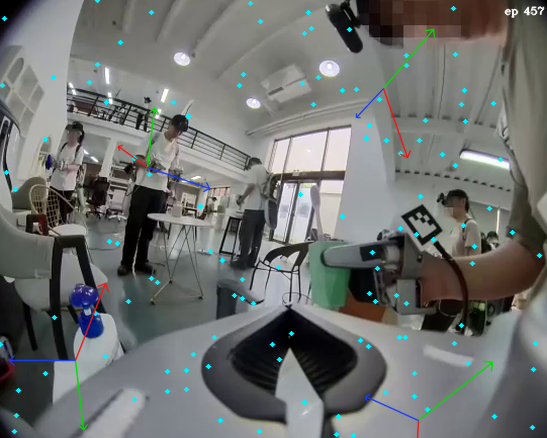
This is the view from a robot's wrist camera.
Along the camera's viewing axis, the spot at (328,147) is 15 feet out.
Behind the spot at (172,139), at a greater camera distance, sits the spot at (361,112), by 8 feet.
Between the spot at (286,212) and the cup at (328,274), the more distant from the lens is the spot at (286,212).
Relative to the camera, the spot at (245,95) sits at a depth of 16 feet.
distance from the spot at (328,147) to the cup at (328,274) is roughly 17 feet
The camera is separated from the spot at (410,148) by 7 feet.
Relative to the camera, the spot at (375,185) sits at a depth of 11 feet.
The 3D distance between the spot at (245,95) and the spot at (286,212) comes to 15 feet.
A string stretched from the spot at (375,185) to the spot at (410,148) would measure 4 feet.
